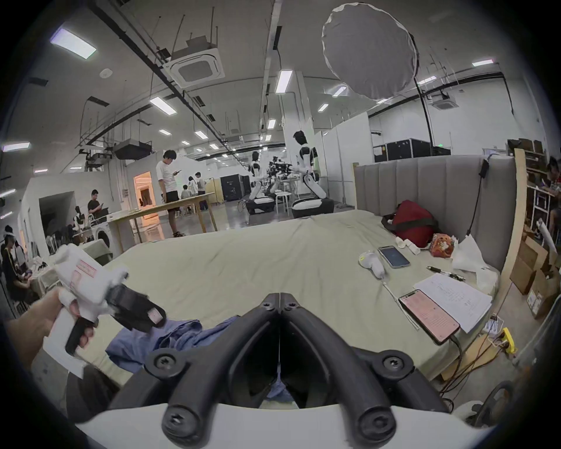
Operator: Which one's further back, the spot at pixel (x=348, y=101) or the spot at pixel (x=169, y=156)?
Robot: The spot at pixel (x=348, y=101) is further.
Operator: Which of the spot at pixel (x=410, y=159) and the spot at pixel (x=291, y=124) is the camera farther from?
Robot: That would be the spot at pixel (x=291, y=124).
Operator: What's the depth to the spot at pixel (x=167, y=229)?
Robot: Somewhere near 4.33 m.
Operator: How far back from the lens is the spot at pixel (x=320, y=124)?
Robot: Roughly 7.18 m.
Operator: Quick one: depth of the spot at pixel (x=141, y=169)?
Robot: I'd say 5.45 m.
